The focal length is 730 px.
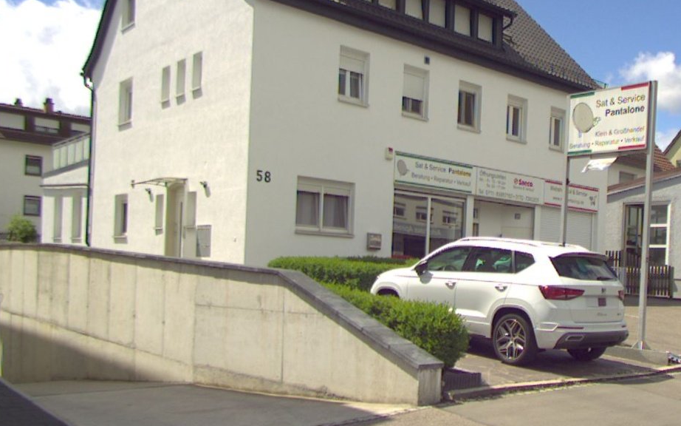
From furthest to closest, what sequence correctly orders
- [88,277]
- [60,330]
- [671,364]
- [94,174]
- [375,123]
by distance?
[94,174]
[375,123]
[60,330]
[88,277]
[671,364]

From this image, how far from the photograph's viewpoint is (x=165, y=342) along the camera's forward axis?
12510 millimetres

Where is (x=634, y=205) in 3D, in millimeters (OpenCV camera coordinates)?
(13461, -361, 32685)

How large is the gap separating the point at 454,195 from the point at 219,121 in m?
7.03

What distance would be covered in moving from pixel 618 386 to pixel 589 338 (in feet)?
2.66

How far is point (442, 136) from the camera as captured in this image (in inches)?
817

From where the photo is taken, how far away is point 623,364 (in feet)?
31.9

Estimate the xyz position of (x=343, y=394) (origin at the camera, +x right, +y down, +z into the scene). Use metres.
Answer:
(0.04, 1.99, 8.29)

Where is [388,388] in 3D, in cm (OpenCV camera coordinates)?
(51, 179, 764)

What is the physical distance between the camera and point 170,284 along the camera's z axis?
40.8 feet

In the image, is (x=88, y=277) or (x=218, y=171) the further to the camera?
(x=218, y=171)

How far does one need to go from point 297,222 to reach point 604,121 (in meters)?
8.60

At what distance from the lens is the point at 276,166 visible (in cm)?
1764

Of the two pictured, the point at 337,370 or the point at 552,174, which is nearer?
the point at 337,370

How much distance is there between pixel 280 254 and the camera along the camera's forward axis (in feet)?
57.7

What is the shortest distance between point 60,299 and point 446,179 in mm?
10380

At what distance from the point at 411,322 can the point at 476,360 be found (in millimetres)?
1873

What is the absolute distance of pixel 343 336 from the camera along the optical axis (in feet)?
27.3

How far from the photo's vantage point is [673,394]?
796 cm

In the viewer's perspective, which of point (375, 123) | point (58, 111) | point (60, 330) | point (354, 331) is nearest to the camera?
point (354, 331)

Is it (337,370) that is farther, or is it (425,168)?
(425,168)

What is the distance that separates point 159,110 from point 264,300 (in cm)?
1310

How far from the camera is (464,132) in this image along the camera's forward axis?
2124 cm
